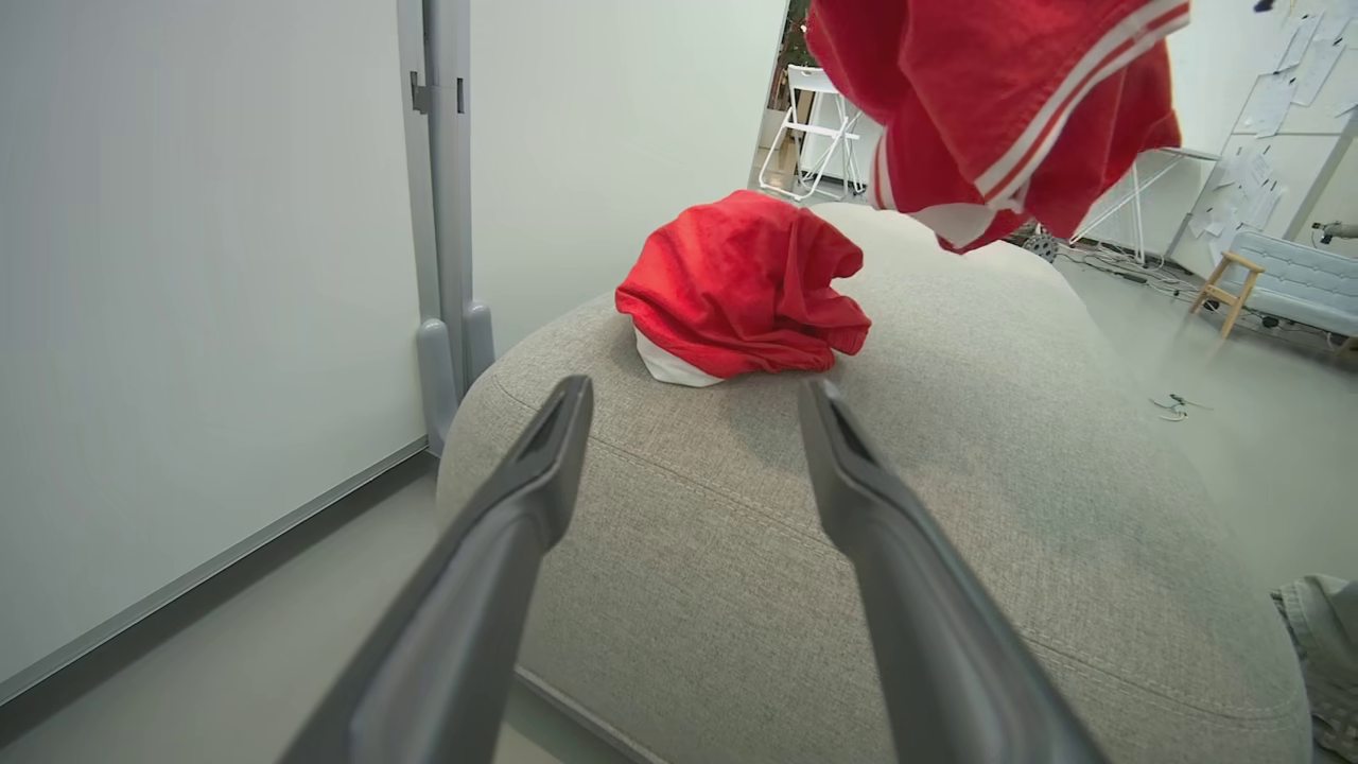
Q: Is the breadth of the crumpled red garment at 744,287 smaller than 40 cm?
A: yes
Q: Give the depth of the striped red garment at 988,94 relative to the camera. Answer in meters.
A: 0.206 m
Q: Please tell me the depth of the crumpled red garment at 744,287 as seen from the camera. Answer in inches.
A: 12.5 in
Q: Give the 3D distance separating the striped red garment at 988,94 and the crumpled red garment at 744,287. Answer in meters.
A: 0.154 m
